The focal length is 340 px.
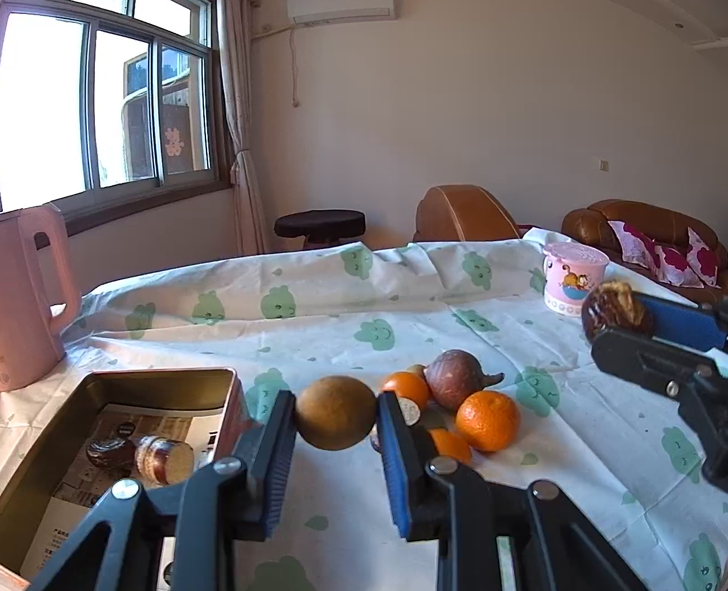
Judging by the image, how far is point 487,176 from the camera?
7.764ft

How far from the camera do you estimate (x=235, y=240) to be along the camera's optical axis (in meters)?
2.301

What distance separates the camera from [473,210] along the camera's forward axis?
4.566 ft

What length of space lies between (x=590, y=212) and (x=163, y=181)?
2880mm

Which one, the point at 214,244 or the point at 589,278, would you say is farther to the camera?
the point at 214,244

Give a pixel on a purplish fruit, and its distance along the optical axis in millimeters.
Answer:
[454,381], 244 millimeters

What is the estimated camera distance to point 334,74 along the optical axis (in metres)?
2.176

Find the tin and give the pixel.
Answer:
(38, 451)

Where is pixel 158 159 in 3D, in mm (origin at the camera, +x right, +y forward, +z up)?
(-1096, 1512, 766)

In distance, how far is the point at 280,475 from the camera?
0.266 feet

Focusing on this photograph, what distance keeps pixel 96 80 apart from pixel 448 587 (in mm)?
1875

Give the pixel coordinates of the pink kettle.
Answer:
(13, 296)

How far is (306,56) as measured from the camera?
212.6cm

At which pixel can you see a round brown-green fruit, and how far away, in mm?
(335, 411), 103 mm

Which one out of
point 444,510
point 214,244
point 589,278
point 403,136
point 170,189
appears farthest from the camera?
point 403,136

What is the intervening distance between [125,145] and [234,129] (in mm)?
877

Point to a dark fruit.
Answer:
(108, 451)

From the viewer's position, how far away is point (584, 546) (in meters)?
0.046

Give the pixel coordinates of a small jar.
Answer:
(166, 457)

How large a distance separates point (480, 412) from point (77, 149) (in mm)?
1661

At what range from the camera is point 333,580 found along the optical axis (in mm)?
131

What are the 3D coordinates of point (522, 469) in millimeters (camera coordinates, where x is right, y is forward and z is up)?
(113, 197, -118)

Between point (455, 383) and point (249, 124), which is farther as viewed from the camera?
point (249, 124)
